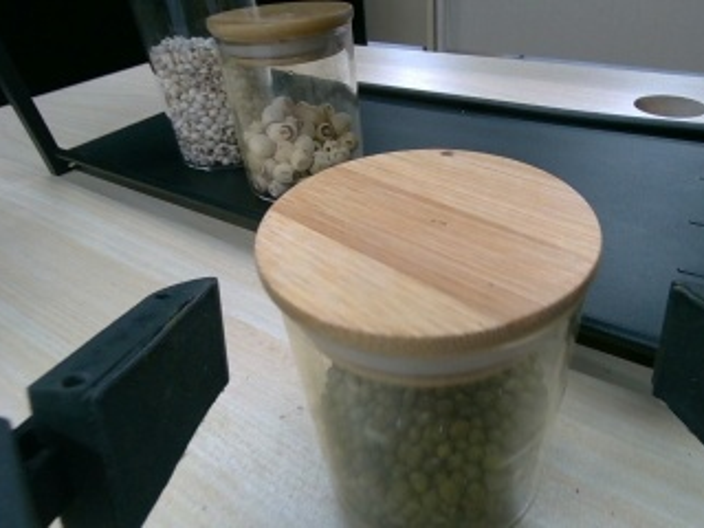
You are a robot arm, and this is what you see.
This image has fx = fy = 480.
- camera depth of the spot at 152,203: 31 centimetres
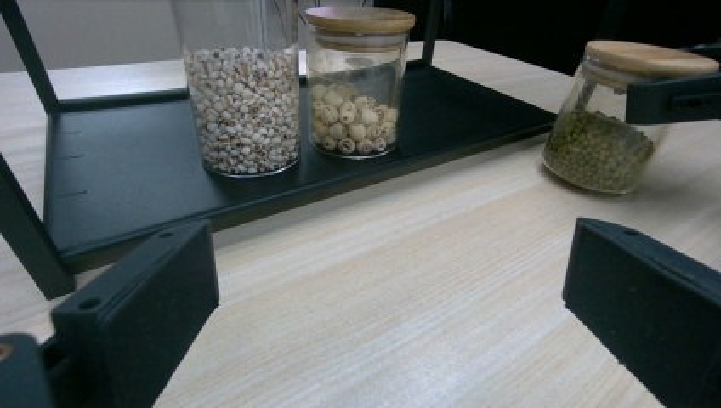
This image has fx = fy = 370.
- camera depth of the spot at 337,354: 14 centimetres
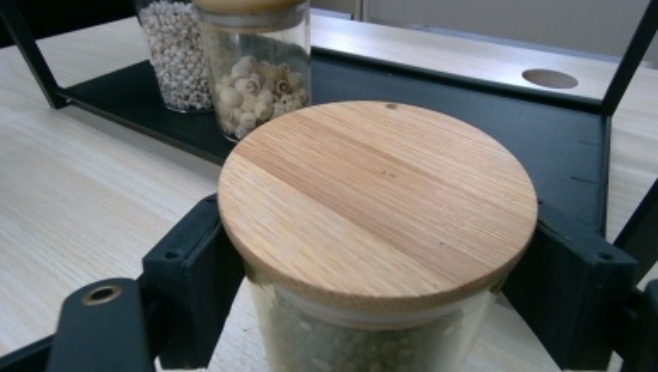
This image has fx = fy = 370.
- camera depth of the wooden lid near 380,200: 8 centimetres
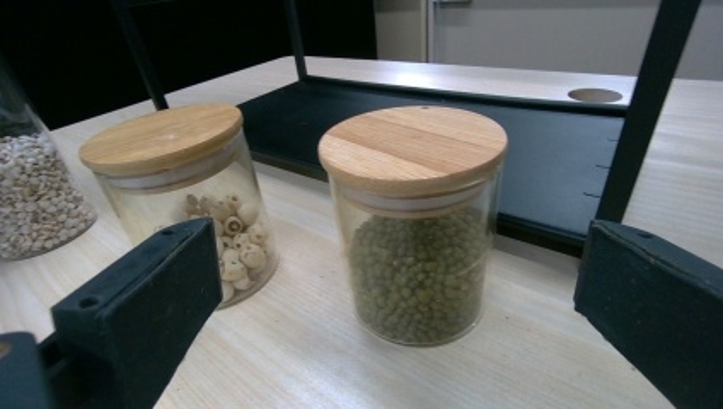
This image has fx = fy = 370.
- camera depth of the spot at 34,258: 24 centimetres
